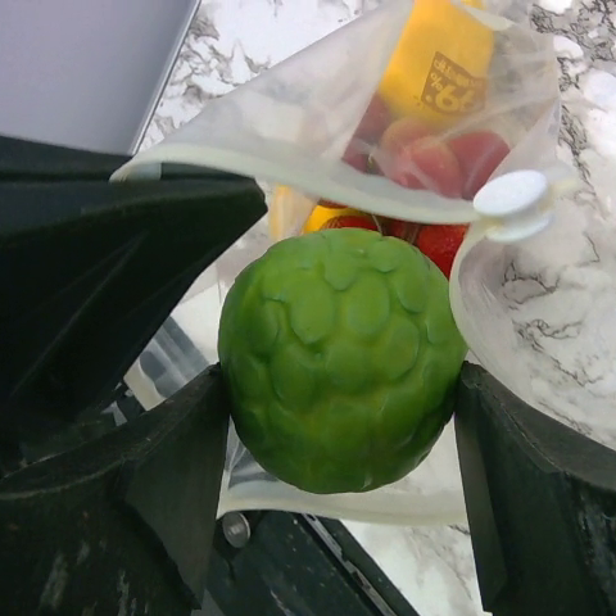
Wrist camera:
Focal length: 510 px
The span of the knobbly fruit at (340, 347) from edge to edge is 61 millimeters.
Looking through the camera, the knobbly fruit at (340, 347) is about 117 millimeters away.
